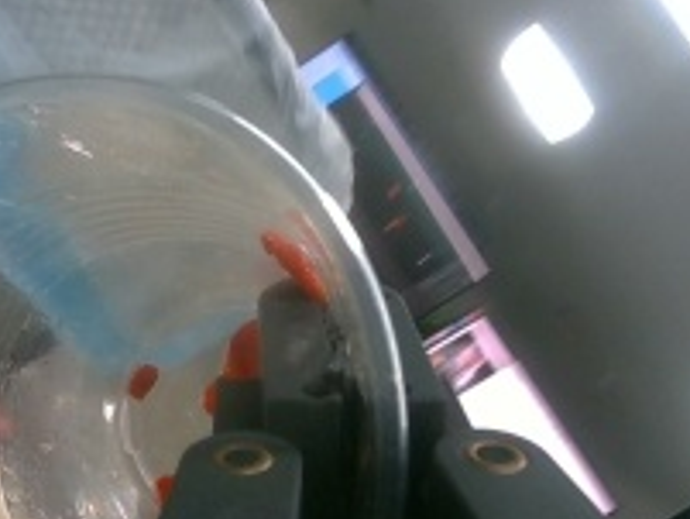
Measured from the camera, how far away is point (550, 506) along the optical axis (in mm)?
65

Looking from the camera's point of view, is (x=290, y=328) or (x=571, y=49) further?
(x=571, y=49)

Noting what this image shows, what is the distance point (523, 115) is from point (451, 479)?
265.0 cm

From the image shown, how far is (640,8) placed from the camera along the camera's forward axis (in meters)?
2.552

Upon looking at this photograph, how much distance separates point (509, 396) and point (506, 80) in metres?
1.351

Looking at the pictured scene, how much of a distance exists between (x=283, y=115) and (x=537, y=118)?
254.2 cm

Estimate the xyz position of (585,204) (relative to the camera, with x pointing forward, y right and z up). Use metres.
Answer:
(2.573, 0.778, 0.178)

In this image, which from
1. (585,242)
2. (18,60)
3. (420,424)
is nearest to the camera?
(420,424)

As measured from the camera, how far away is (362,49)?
269.5 centimetres

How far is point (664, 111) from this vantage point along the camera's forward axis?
2547mm

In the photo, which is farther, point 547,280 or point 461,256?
point 547,280

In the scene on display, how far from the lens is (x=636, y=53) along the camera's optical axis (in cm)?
255.7

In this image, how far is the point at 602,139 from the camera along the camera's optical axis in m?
2.569

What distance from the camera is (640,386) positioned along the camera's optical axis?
8.439 ft

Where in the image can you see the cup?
(42, 390)

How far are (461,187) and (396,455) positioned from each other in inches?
100.69

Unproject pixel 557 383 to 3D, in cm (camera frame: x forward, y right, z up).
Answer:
(258.5, 70.1, -41.6)

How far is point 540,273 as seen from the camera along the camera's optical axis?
2.583 meters
